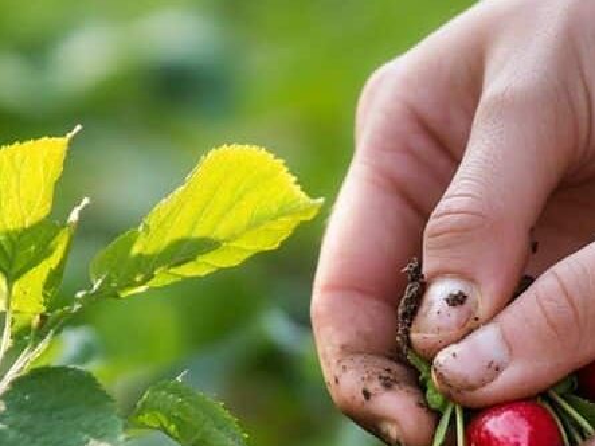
Work out how far the spot at (243,196) is from the broad green leaf at (207,223). (Unit: centimeters)
0.8 cm
How far is the spot at (198,225) away from the spot at (572,327)? (Unit: centimeters)
7.8 cm
How far off is the broad green leaf at (207,223) from whoever took this picture? (Unit: centimeters)
48.5 cm
Compute the depth of the spot at (417,411) in camera coordinates. (Unit: centimeters)
53.5 cm
